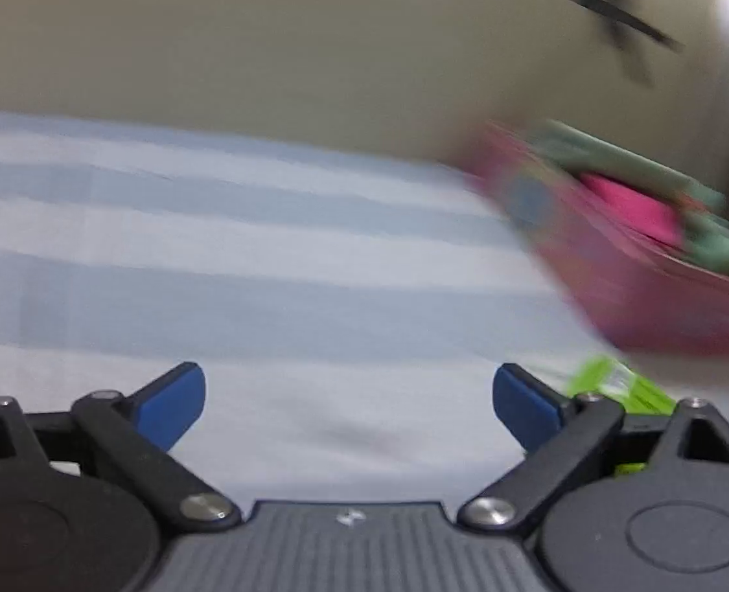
The direct distance between the spot at (225, 105) and the blue-and-white striped sheet at (133, 241) works out to 22.7 centimeters.
The depth of the beige wall at (231, 2) is 35.9 centimeters.
Of the spot at (156, 28) and the blue-and-white striped sheet at (133, 241), the lower depth value goes to the blue-and-white striped sheet at (133, 241).
The spot at (458, 433) and the spot at (727, 214) differ in depth, and the closer of them is the spot at (458, 433).
The depth of the spot at (318, 23) is 39.9 centimeters.
Weighing the spot at (593, 420) against the spot at (225, 105) for camera distance, the nearer is the spot at (593, 420).
The z-distance from the camera to the spot at (79, 302) is 19.7 centimeters.
